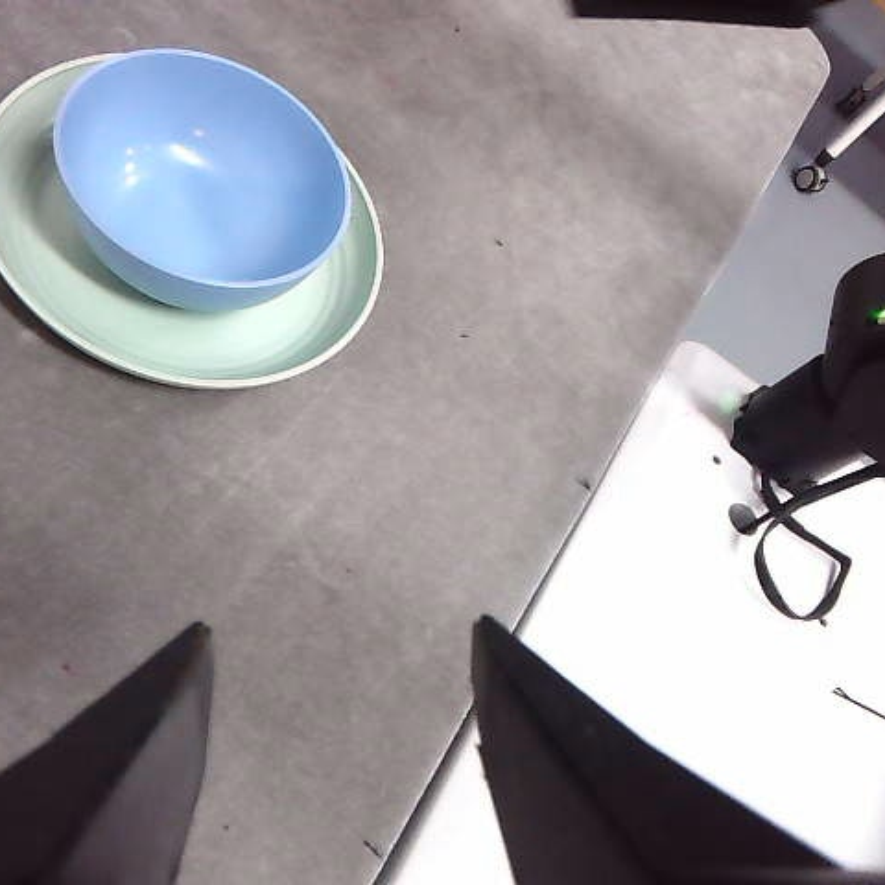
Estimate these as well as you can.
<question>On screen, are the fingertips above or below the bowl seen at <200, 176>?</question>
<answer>Below</answer>
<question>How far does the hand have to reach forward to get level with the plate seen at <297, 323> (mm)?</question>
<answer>314 mm</answer>
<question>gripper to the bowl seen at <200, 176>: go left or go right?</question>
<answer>Left</answer>
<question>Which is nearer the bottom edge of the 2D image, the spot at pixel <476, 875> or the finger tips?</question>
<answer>The spot at pixel <476, 875></answer>
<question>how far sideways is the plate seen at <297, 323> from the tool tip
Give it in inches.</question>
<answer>Left 1.0 in</answer>
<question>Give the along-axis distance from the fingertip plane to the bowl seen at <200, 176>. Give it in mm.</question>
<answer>358 mm</answer>
